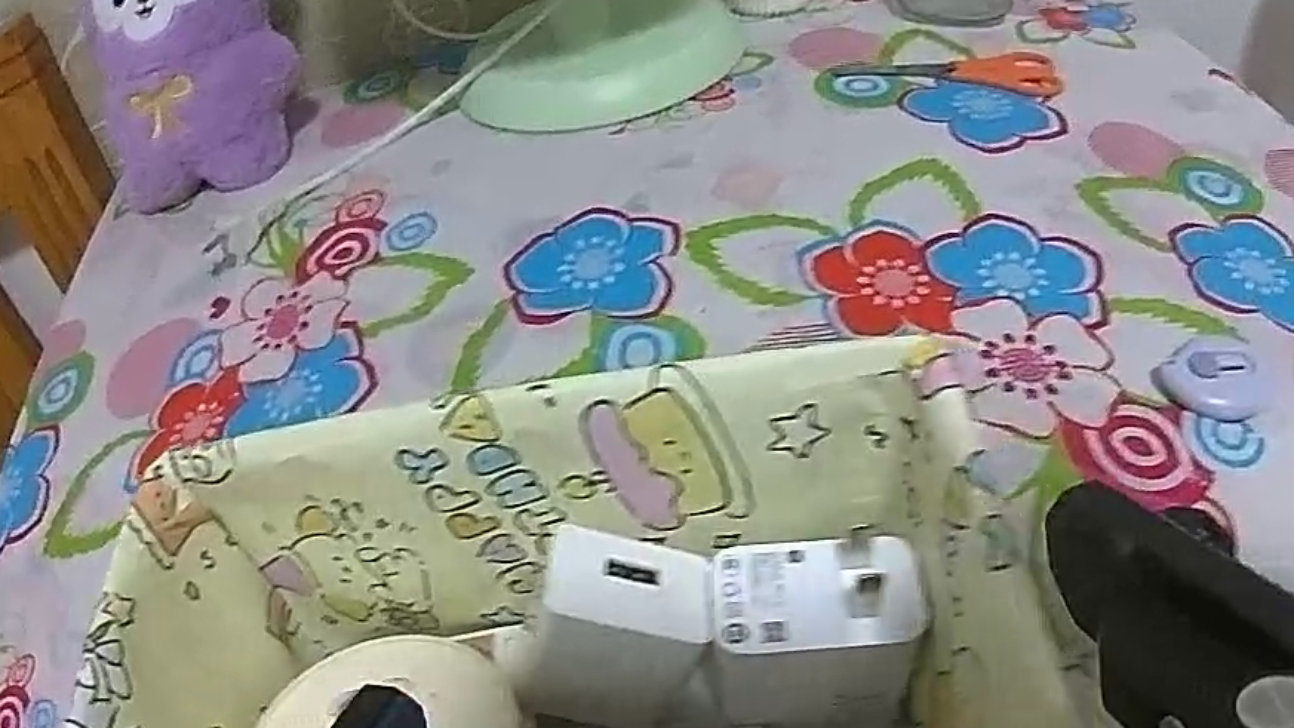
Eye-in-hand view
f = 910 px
<question>Splitting the picture with one vertical line so the white charger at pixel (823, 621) and the white adapter-like block at pixel (617, 635) land on different sides, which side gets the white charger: left or right?</question>
<answer>Right</answer>
<question>Suppose the white adapter-like block at pixel (617, 635) is moved to where the white charger now sits. Which way does it go in the image, left or right?</question>
<answer>Right</answer>
